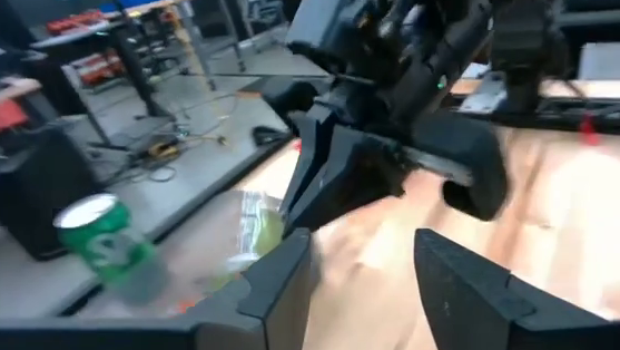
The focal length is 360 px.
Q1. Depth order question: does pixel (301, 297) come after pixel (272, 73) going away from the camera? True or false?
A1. False

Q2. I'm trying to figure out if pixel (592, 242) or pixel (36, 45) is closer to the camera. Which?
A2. Pixel (592, 242)

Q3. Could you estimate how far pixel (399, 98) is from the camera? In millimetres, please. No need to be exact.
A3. 212 millimetres

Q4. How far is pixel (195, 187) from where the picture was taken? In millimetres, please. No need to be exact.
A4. 2495 millimetres

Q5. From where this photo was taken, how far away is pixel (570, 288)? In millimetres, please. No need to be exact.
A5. 301 millimetres

